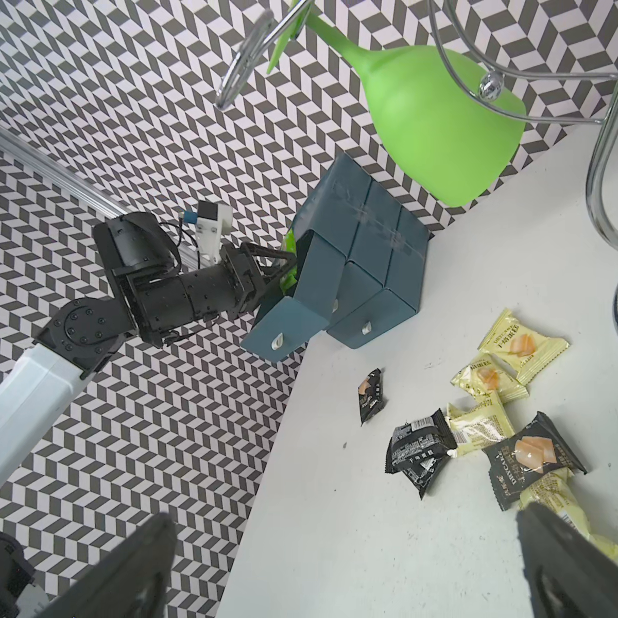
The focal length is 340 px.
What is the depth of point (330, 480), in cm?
52.3
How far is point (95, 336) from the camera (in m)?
0.363
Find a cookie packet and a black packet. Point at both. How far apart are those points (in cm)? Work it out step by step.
Cookie packet: at (511, 342), depth ≈ 35.6 cm
Black packet: at (538, 447), depth ≈ 27.8 cm
Gap across the image ≈ 7.7 cm
Depth gap = 35.6 − 27.8 = 7.8 cm
Total distance = √(gap across the image² + depth gap²) = √(7.7² + 7.8²) = 11.0 cm
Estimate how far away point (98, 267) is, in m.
0.843
